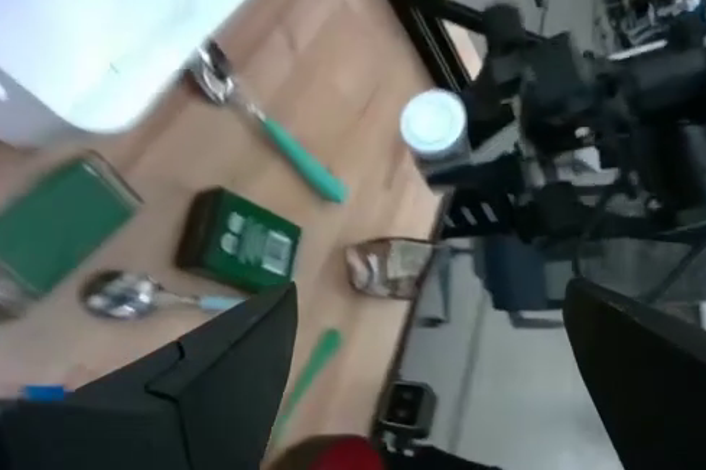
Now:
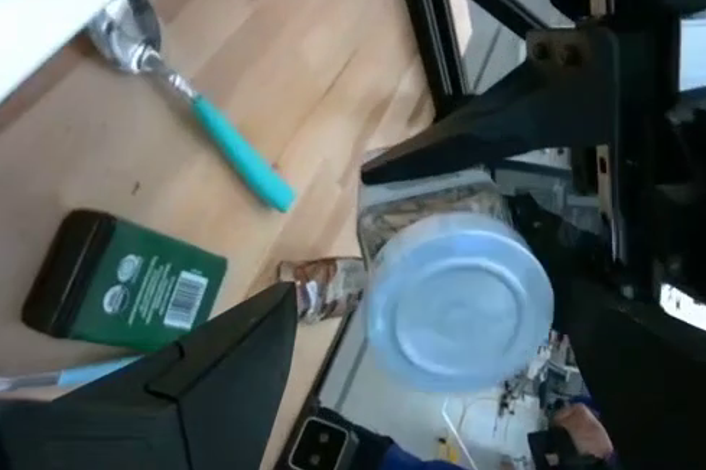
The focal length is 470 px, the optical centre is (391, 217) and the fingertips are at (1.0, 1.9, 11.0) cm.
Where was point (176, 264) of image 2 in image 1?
[266, 225]
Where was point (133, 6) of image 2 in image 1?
[217, 58]
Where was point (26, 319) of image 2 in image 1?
[177, 261]
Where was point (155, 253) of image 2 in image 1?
[251, 214]
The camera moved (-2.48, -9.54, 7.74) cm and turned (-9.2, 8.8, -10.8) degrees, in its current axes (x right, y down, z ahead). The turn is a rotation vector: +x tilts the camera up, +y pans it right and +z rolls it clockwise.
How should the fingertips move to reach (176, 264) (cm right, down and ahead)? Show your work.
Match in image 1: (266, 225)
Lens distortion: small
With the camera's turn undone = (266, 225) rotated by (9.2, -8.8, 10.8) degrees = (191, 115)
Shift in y = 115 − 264 = -149 px
Pixels from centre = 115 − 217 = -102 px
Depth = (focal length × move down − pixels from centre × move ahead) ÷ shift = (470 × (-9.54) − (-102) × 7.74) ÷ (-149) = (-4483.8 − (-789.48)) ÷ (-149) = -3694.32 ÷ (-149) = 24.8 cm
Right of the camera = (x − centre x) × depth ÷ focal length = (176 − 391) × 24.8 ÷ 470 = -11.3 cm
Down from the camera = (y − centre y) × depth ÷ focal length = (264 − 217) × 24.8 ÷ 470 = 2.5 cm
From the fingertips = (right, down, depth) − fingertips = (-11.3, 2.5, 24.8) − (1.0, 1.9, 11.0) = (-12.3, 0.6, 13.8) cm
Between the fingers? no
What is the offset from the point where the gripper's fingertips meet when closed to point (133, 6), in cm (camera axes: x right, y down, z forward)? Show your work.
Match in image 1: (217, 58)
Lens distortion: small
With the camera's turn undone = (217, 58) rotated by (9.2, -8.8, 10.8) degrees = (158, -90)
Shift in y = -90 − 6 = -96 px
Pixels from centre = -90 − 217 = -307 px
Depth = (focal length × move down − pixels from centre × move ahead) ÷ shift = (470 × (-9.54) − (-307) × 7.74) ÷ (-96) = (-4483.8 − (-2376.18)) ÷ (-96) = -2107.62 ÷ (-96) = 22.0 cm
Right of the camera ≈ -12.3 cm
Down from the camera ≈ -10.0 cm
From the fingertips = (right, down, depth) − fingertips = (-12.3, -10.0, 22.0) − (1.0, 1.9, 11.0) = (-13.3, -11.9, 11.0) cm
Between the fingers? no
